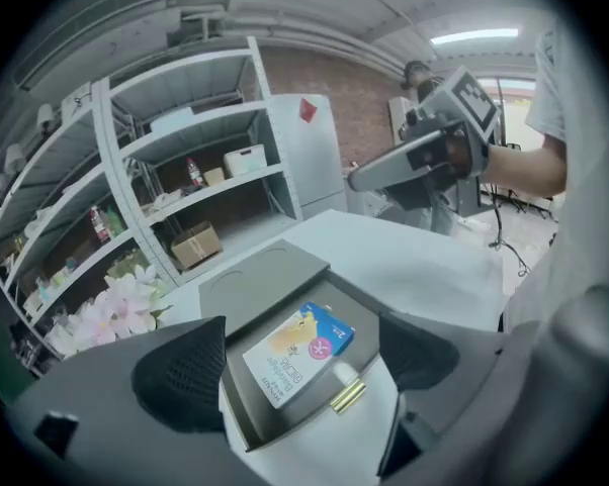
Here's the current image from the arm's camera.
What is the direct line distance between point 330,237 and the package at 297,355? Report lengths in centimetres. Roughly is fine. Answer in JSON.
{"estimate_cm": 33}
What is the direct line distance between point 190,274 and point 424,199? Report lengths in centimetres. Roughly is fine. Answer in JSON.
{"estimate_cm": 115}
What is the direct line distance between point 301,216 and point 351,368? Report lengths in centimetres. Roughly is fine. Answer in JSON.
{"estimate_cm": 105}
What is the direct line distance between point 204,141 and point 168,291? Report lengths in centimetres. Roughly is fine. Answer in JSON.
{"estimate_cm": 121}
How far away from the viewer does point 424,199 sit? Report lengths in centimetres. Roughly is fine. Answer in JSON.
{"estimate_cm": 17}
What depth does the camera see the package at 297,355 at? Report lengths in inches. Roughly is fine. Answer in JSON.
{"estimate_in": 7}
